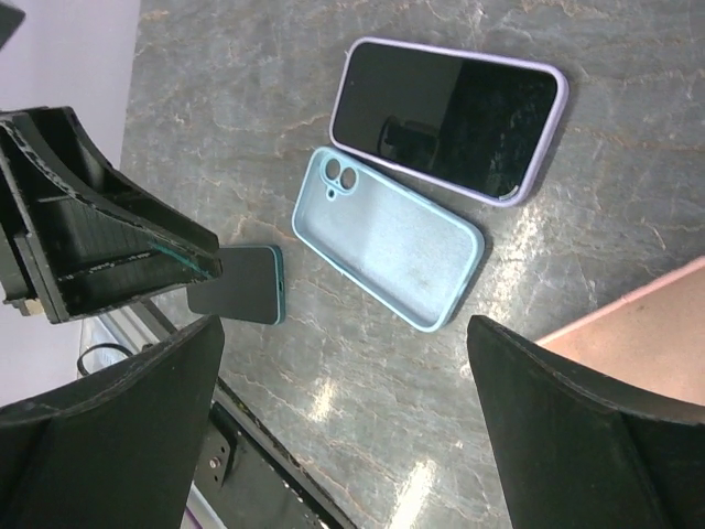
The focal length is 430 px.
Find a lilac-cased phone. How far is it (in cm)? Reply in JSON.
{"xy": [562, 93], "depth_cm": 21.4}
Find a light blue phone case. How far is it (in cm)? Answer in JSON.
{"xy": [404, 248], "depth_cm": 29.4}
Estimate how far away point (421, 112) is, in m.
0.27
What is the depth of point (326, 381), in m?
0.35
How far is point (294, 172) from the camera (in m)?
0.36
